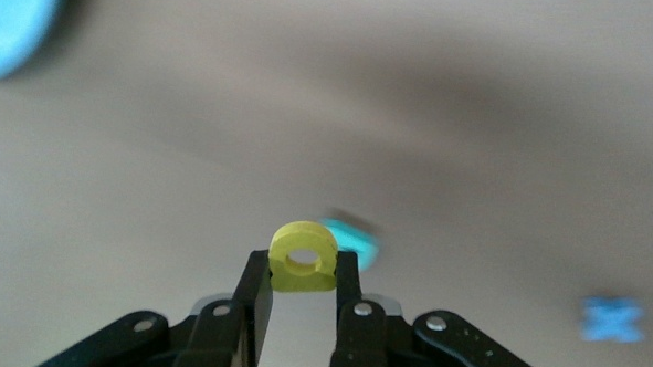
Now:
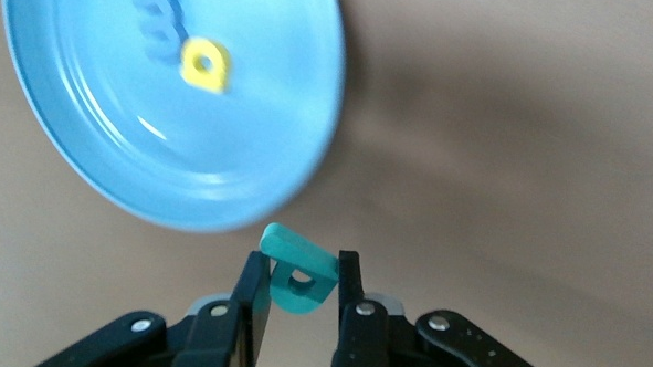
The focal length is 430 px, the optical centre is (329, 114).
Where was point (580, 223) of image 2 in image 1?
[292, 35]
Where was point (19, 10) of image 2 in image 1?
out of view
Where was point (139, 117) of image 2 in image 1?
out of view
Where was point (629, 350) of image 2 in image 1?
[349, 147]
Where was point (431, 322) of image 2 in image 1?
on the gripper
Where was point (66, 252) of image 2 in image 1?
out of view
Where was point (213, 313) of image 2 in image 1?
on the gripper
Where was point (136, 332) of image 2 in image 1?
on the gripper
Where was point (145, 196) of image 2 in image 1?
out of view
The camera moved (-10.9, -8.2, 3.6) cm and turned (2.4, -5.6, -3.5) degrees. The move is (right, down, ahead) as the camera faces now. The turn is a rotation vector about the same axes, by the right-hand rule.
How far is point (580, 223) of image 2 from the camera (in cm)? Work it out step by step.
Match in image 1: (292, 35)
Lens distortion: small
Without the rotation = (292, 35) rotated by (-2.4, 5.6, 3.5) degrees = (338, 53)
Shift in x = 338 - 580 = -242 px
Pixels from centre = 338 - 329 = 9 px
Depth = (focal length · move right - pixels from centre · move ahead) / shift = (430 · (-10.9) - 9 · 3.6) / (-242) = (-4687 - 32.4) / (-242) = -4719.4 / (-242) = 19.5 cm
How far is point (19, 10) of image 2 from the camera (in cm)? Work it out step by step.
Match in image 1: out of view, so can't triangulate
Estimated depth ≈ 23.2 cm
